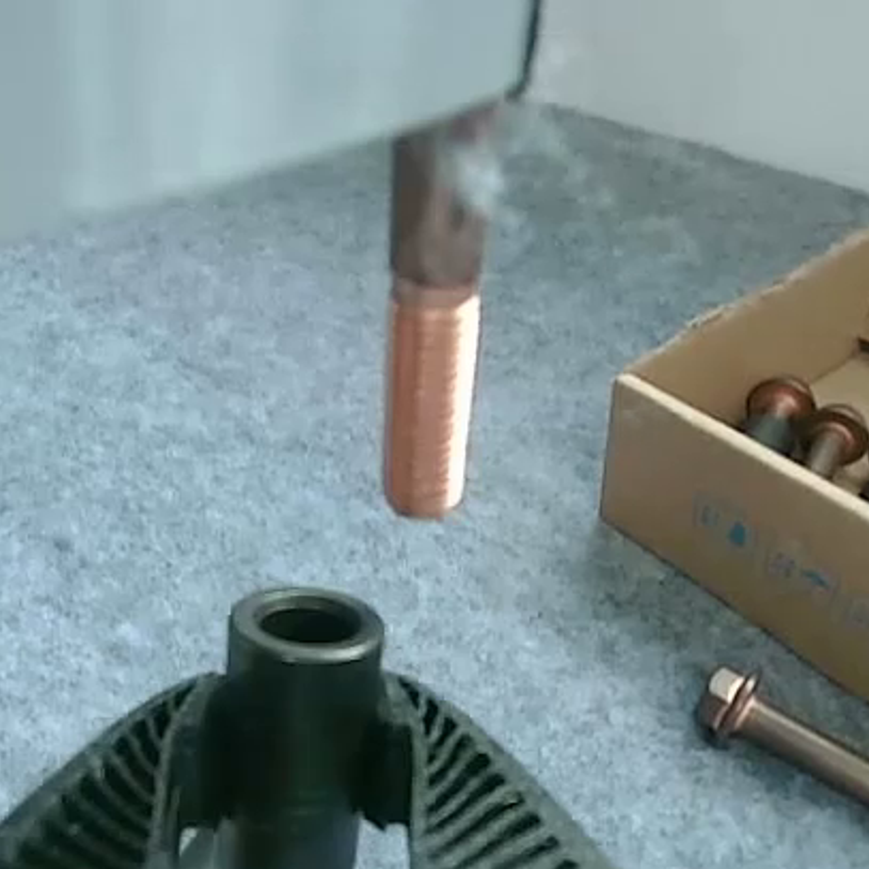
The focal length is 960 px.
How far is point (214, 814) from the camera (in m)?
0.11
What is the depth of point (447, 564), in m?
0.28
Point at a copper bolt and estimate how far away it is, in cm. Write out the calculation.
Pixel: (833, 432)
Endpoints: (806, 456), (864, 416)
Size in the image = sqrt((864 - 806)^2 + (456 - 416)^2) = 70 px
Physical size ≈ 2.2 cm
Distance from the camera = focal length * physical size / size in the image = 960 * 2.2 / 70 = 30.2 cm
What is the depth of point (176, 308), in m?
0.40
